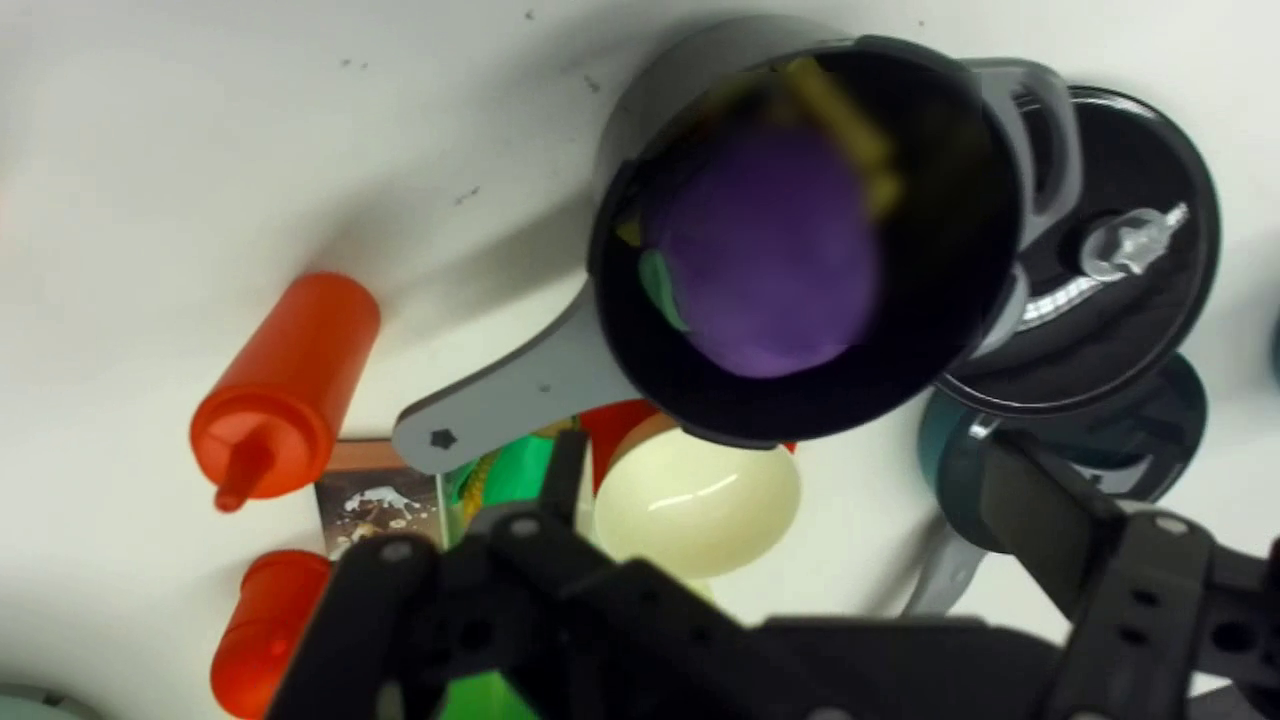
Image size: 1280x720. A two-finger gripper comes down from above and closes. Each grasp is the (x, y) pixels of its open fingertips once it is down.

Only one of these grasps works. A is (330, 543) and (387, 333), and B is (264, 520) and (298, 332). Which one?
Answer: B

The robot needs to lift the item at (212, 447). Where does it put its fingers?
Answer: [[102, 386], [413, 464]]

